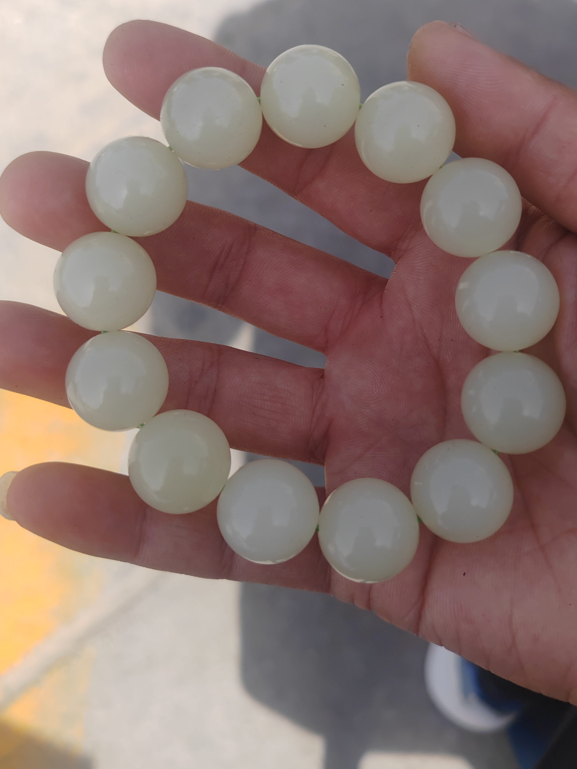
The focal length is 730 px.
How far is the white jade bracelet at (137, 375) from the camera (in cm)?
13.9
